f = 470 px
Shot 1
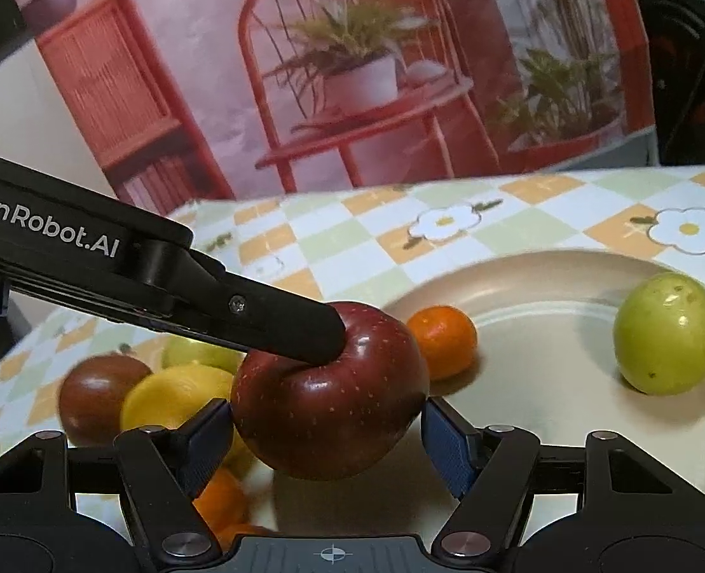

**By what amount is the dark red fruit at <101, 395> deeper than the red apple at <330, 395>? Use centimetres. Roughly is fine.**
10 cm

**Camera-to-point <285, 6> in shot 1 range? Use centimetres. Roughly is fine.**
75 cm

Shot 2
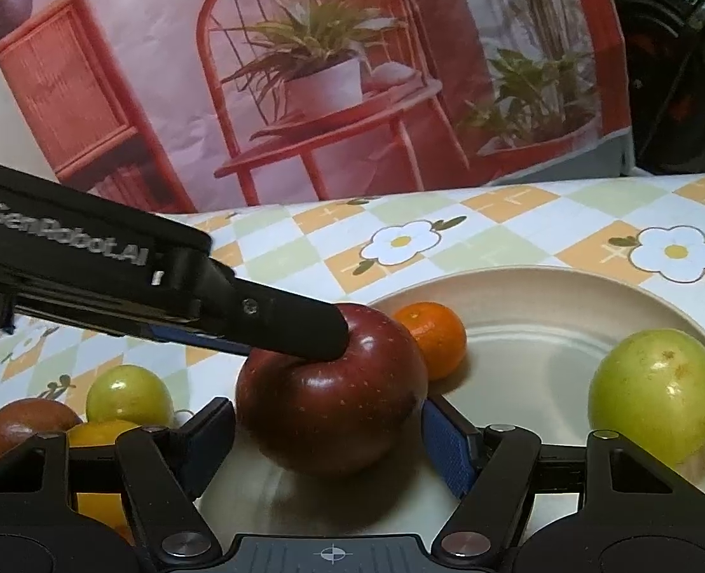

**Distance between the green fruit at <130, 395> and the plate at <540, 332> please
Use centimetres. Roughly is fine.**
19 cm

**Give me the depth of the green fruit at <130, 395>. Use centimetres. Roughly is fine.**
21 cm

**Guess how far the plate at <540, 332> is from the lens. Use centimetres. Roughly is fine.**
20 cm

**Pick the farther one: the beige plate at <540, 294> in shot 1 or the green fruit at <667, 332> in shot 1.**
the beige plate

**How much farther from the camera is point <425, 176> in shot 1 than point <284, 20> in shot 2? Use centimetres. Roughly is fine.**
22 cm

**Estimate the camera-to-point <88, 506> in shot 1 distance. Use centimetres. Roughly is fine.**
22 cm

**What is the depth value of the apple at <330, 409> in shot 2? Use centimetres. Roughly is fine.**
13 cm

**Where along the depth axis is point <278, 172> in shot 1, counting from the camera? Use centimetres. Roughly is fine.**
90 cm

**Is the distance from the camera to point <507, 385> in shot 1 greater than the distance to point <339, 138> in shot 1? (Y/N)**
N

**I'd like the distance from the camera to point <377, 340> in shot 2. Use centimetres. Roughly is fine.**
14 cm

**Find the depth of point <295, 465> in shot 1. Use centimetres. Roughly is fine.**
13 cm

